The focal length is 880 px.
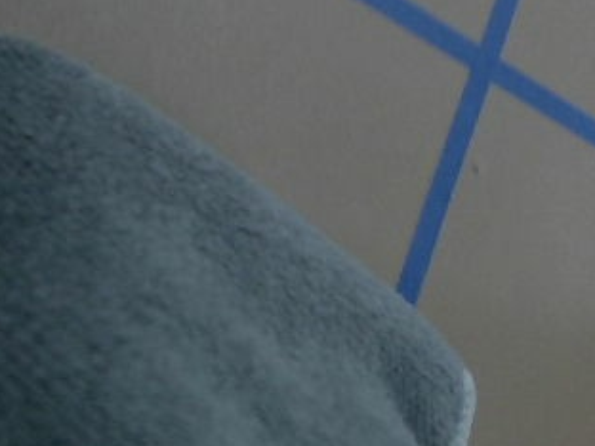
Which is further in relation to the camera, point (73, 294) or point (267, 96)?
point (267, 96)

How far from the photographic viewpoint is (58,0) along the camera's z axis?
0.770 ft

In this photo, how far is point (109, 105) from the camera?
0.148 metres

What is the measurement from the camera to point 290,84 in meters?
0.273

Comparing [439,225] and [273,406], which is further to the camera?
[439,225]

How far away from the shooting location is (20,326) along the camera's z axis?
4.53 inches

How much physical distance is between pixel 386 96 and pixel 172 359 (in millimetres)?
188

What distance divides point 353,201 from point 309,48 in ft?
0.169

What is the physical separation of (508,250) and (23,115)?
0.730 feet

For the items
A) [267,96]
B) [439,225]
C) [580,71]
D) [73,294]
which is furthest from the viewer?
[580,71]

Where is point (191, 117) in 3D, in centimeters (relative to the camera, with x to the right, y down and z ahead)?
(-3.1, -3.1, 25.7)

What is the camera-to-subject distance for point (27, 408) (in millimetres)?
109

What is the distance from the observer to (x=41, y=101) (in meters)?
0.140

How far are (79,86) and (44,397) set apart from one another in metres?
0.057

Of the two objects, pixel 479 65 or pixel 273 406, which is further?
pixel 479 65

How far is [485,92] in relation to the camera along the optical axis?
314mm

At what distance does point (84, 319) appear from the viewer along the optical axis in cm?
11.8

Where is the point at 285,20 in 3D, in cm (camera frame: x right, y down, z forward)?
(-0.4, -6.3, 27.1)

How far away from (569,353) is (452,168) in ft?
0.299

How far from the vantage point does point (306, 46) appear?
0.902 feet

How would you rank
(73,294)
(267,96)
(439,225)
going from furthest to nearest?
(439,225) > (267,96) > (73,294)

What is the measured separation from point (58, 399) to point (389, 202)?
0.197 meters

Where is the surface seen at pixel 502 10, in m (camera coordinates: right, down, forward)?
(0.075, -0.077, 0.316)
